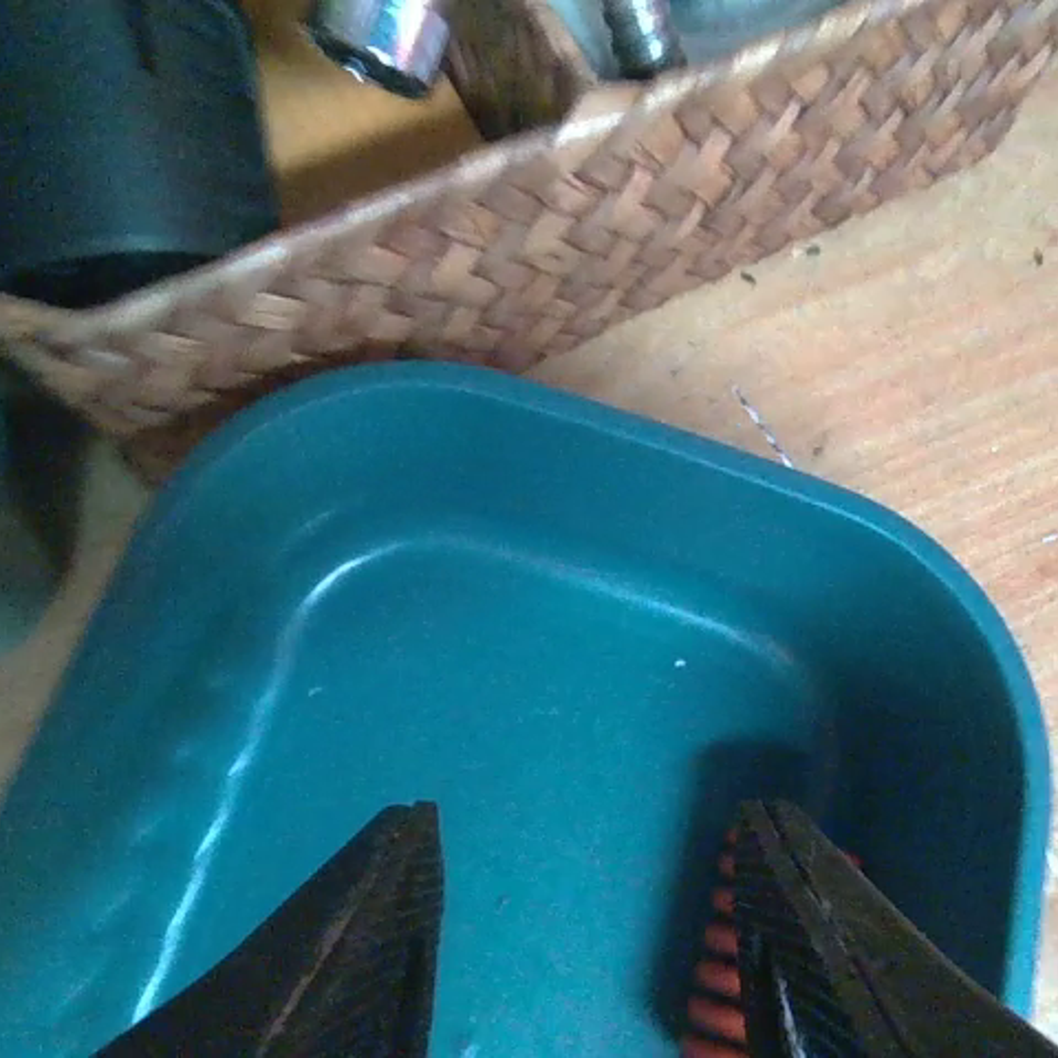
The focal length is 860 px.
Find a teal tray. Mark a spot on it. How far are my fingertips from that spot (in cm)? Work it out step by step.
Where the fingertips would meet: pixel (585, 841), depth ≈ 9.5 cm
Teal tray: pixel (527, 607), depth ≈ 20.8 cm
Ahead = object depth − fingertip depth = 20.8 − 9.5 = 11.3 cm
Right of the fingertips ≈ -1.3 cm
Down from the fingertips ≈ -1.7 cm
Total distance = √(ahead² + right² + down²) = √(11.3² + (-1.3)² + (-1.7)²) = 11.5 cm
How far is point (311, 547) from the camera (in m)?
0.196
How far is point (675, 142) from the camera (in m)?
0.166
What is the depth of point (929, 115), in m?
0.210
